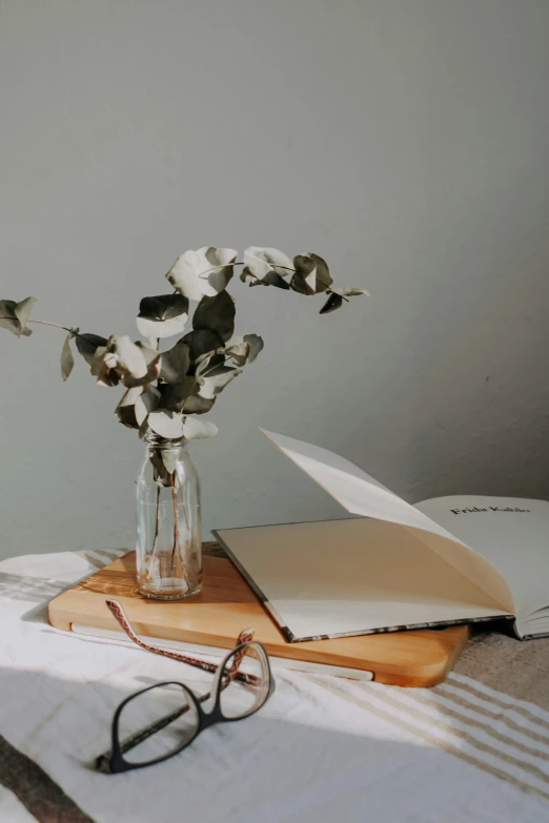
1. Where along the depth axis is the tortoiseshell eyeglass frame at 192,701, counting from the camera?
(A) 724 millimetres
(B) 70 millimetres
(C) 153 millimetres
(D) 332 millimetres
A
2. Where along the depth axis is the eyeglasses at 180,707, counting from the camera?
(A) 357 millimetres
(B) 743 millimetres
B
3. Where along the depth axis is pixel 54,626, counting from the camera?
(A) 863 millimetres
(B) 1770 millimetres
A
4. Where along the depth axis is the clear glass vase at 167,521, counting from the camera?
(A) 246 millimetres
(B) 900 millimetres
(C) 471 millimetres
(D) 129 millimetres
B
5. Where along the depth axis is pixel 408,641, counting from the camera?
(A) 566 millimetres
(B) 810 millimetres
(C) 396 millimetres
B
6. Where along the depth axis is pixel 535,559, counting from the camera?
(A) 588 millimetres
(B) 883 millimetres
B
